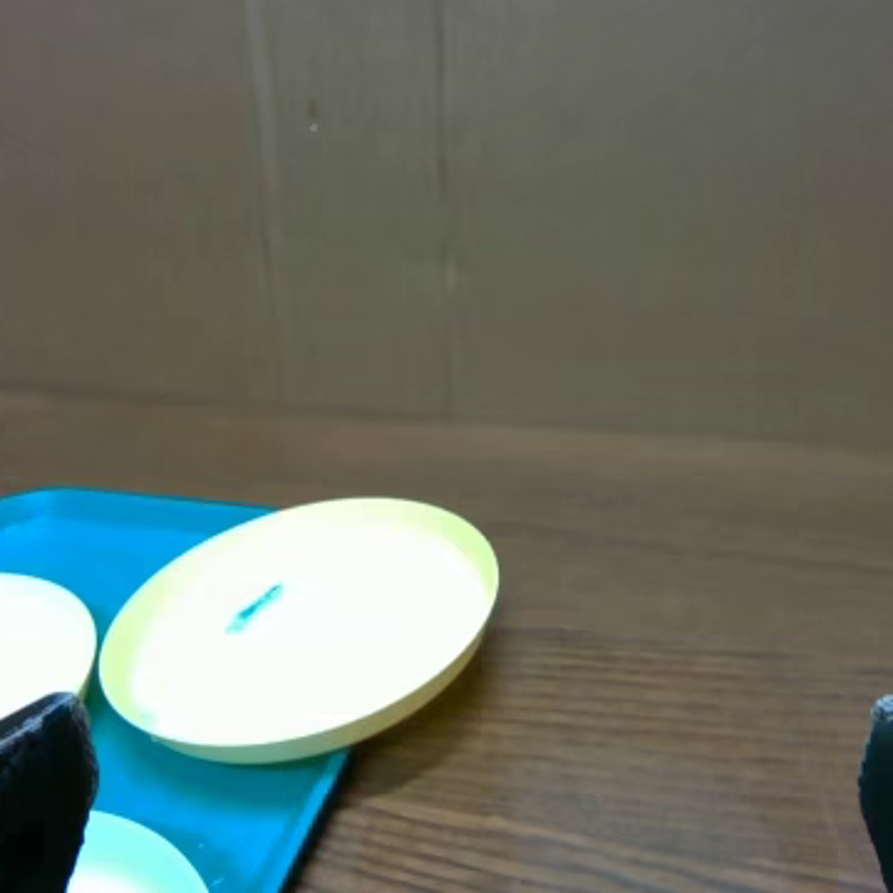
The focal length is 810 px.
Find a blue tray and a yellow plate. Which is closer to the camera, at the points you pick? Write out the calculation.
Blue tray: pixel (80, 537), depth ≈ 49.5 cm
Yellow plate: pixel (301, 631), depth ≈ 39.6 cm
Comparison: 39.6 < 49.5
Closer to the camera: yellow plate
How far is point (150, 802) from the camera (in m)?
0.311
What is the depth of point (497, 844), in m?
0.294
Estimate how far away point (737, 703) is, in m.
0.357
